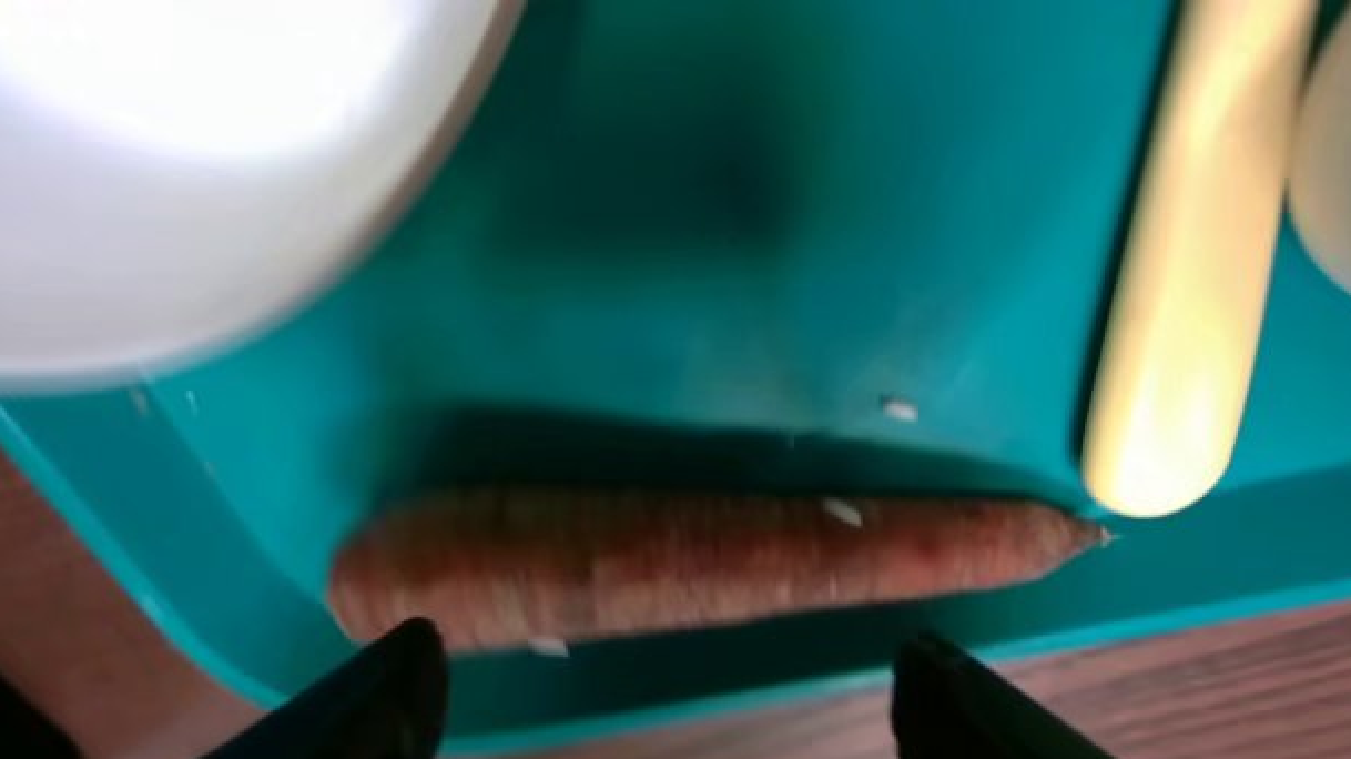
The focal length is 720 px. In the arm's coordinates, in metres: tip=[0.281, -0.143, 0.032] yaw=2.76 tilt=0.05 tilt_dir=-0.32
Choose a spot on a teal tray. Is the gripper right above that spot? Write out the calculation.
Teal tray: at (804, 267)
Spot straight below the gripper: (678, 512)
Offset right in the image ≈ 0.018 m
Offset up in the image ≈ 0.043 m
Image right, in the arm's axes = (cos(yaw), sin(yaw)) = (cos(2.76), sin(2.76)) = (-0.928, 0.372)
Image up, in the arm's axes = (-sin(yaw), cos(yaw)) = (-0.372, -0.928)
Move = offset right × image right + offset up × image up = 0.018 × (-0.928, 0.372) + 0.043 × (-0.372, -0.928) = (-0.033, -0.033) m
Goal = tip + move = (0.281, -0.143) + (-0.033, -0.033) = (0.248, -0.176) m
Length of the move = √((-0.033)² + (-0.033)²) = 0.047 m
Lined up (within 0.02 m)? 0.047 ≥ 0.02, so no
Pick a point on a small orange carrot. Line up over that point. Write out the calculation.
Small orange carrot: at (704, 564)
Spot straight below the gripper: (678, 512)
Offset right in the image ≈ 0.005 m
Offset up in the image ≈ -0.007 m
Image right, in the arm's axes = (cos(yaw), sin(yaw)) = (cos(2.76), sin(2.76)) = (-0.928, 0.372)
Image up, in the arm's axes = (-sin(yaw), cos(yaw)) = (-0.372, -0.928)
Move = offset right × image right + offset up × image up = 0.005 × (-0.928, 0.372) + (-0.007) × (-0.372, -0.928) = (-0.002, 0.008) m
Goal = tip + move = (0.281, -0.143) + (-0.002, 0.008) = (0.279, -0.135) m
Length of the move = √((-0.002)² + 0.008²) = 0.008 m
Already lined up (within 0.02 m)? 0.008 < 0.02, so yes
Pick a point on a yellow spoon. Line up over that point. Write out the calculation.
Yellow spoon: at (1192, 267)
Spot straight below the gripper: (678, 512)
Offset right in the image ≈ 0.071 m
Offset up in the image ≈ 0.046 m
Image right, in the arm's axes = (cos(yaw), sin(yaw)) = (cos(2.76), sin(2.76)) = (-0.928, 0.372)
Image up, in the arm's axes = (-sin(yaw), cos(yaw)) = (-0.372, -0.928)
Move = offset right × image right + offset up × image up = 0.071 × (-0.928, 0.372) + 0.046 × (-0.372, -0.928) = (-0.083, -0.016) m
Goal = tip + move = (0.281, -0.143) + (-0.083, -0.016) = (0.198, -0.159) m
Length of the move = √((-0.083)² + (-0.016)²) = 0.085 m
Already lined up (within 0.02 m)? 0.085 ≥ 0.02, so no
